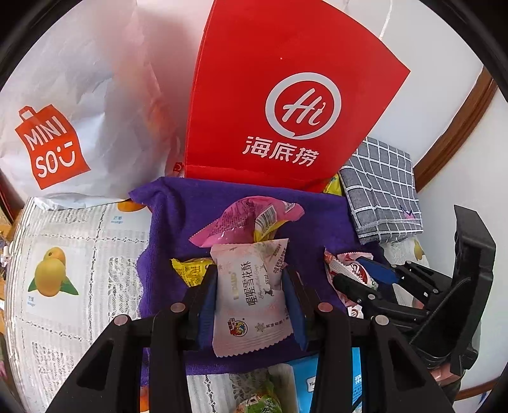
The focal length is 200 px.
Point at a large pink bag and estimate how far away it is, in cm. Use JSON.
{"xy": [241, 219], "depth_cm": 19.1}
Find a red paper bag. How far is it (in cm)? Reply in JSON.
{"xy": [286, 104], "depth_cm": 16.8}
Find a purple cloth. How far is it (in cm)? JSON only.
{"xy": [197, 197], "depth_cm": 23.6}
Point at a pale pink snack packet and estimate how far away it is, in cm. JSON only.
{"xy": [251, 295], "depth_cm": 10.1}
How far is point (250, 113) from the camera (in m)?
0.175
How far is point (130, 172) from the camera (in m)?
0.181
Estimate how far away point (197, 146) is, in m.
0.201
